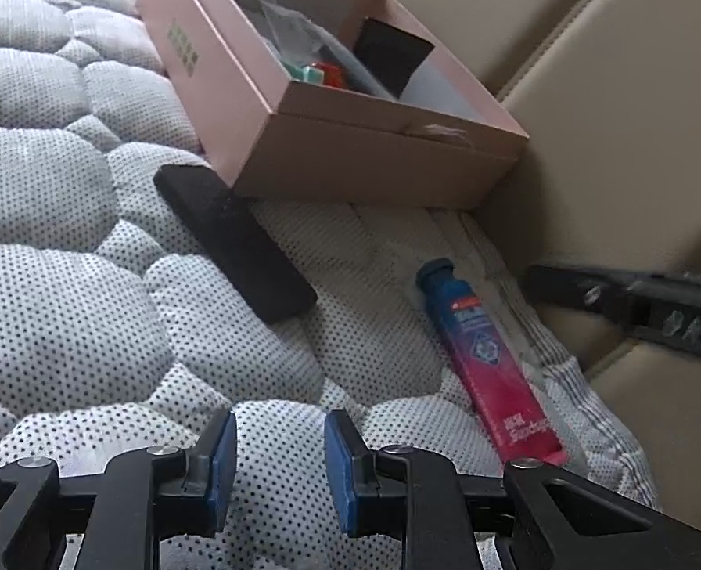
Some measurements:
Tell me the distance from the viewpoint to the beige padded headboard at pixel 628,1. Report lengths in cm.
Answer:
32.2 cm, roughly.
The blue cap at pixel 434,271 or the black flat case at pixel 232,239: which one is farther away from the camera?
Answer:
The blue cap is more distant.
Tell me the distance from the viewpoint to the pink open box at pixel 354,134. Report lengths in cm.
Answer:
Somewhere near 28.2 cm.
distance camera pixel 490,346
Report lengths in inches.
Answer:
I'd estimate 11.2 in.
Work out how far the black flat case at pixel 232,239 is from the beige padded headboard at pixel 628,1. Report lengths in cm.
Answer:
Around 29.9 cm, point to point.
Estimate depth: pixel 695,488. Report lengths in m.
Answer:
It's about 0.287 m away.
